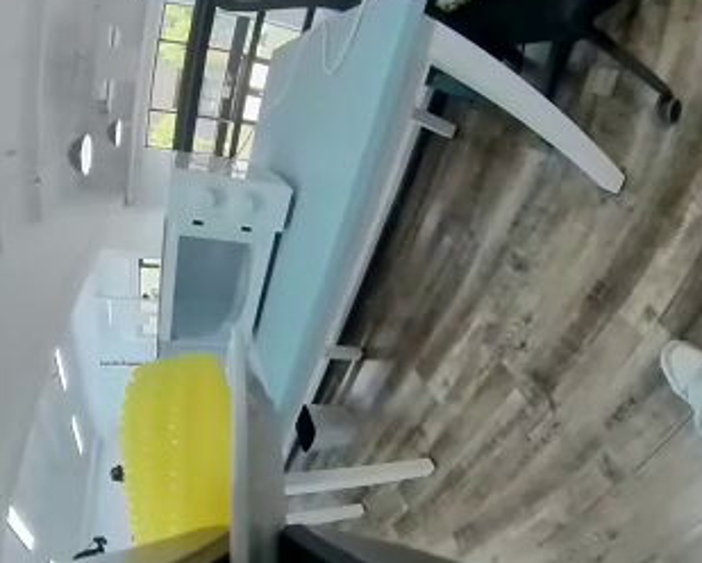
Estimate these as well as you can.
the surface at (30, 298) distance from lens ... 309.0 cm.
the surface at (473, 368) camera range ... 118.0 cm.
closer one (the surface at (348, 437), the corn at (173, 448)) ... The corn at (173, 448).
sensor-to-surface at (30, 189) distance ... 372.4 cm.
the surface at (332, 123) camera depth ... 59.9 cm.
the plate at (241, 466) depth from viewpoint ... 8.0 cm.
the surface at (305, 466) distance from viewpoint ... 206.2 cm.
